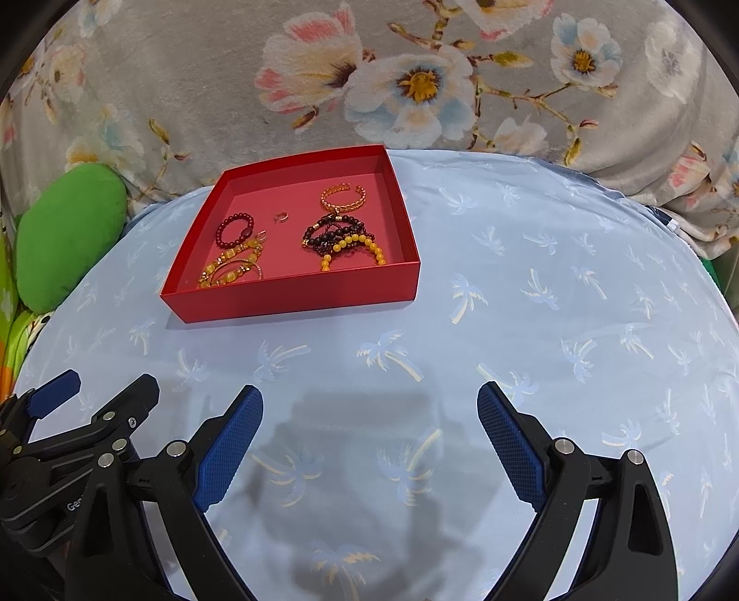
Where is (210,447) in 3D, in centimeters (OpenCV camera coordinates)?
(-4.6, 3.9, 6.5)

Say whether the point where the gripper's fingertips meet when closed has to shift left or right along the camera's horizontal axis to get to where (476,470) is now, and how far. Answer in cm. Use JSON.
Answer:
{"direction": "right", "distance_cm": 6.7}

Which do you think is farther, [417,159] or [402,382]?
[417,159]

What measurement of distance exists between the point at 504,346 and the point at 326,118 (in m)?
0.441

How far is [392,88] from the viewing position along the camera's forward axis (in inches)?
13.95

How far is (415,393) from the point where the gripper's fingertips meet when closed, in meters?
0.078

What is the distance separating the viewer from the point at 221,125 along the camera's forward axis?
14.88 inches

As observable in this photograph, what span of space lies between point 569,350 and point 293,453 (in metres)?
0.240

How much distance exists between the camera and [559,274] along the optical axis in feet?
0.892

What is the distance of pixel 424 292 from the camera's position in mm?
262

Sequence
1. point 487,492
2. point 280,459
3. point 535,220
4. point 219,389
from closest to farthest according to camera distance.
point 487,492
point 280,459
point 219,389
point 535,220

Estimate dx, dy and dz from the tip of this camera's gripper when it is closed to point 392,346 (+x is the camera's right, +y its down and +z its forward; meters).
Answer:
(0.016, -0.008, 0.097)

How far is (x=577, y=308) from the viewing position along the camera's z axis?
24.0cm

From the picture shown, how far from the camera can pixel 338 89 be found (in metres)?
0.356

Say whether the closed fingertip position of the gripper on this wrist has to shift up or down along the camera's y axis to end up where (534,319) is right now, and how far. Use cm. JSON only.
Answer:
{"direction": "up", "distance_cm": 2.9}

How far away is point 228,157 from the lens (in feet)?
1.443

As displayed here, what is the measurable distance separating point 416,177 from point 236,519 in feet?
1.410

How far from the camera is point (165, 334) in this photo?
240mm

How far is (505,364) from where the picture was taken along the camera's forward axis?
208 mm

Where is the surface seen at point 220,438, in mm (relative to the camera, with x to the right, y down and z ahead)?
(-45, 38, 71)

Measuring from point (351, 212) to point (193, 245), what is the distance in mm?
196

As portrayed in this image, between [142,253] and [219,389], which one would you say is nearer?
[219,389]

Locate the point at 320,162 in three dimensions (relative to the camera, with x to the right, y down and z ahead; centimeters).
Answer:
(-7.2, -21.1, 36.7)

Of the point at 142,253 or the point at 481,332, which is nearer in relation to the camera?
the point at 481,332

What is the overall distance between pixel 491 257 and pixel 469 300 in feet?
0.240

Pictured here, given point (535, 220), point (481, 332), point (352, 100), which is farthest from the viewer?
point (352, 100)

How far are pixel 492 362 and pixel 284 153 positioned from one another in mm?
486
